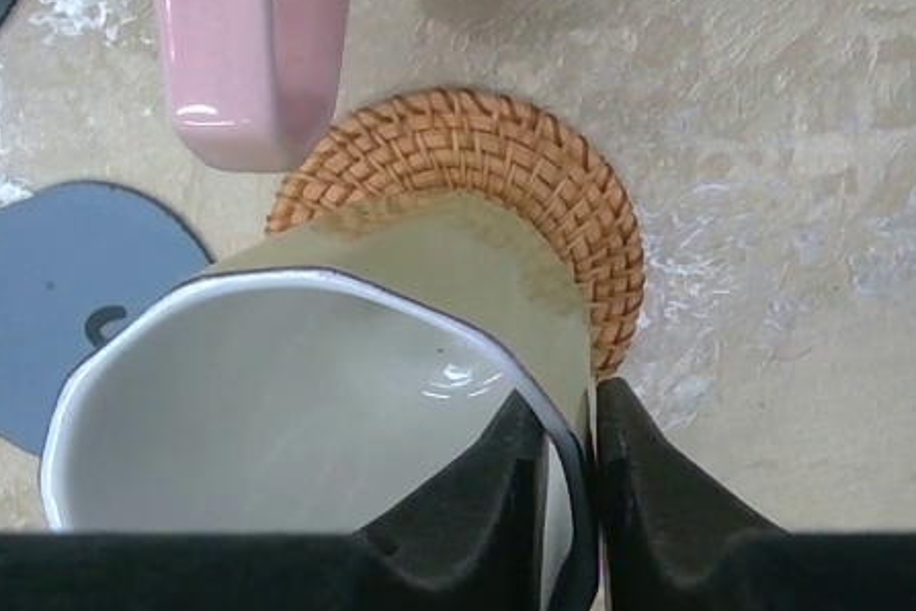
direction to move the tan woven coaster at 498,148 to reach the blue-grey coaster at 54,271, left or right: left
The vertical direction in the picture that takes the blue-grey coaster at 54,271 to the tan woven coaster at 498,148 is up.
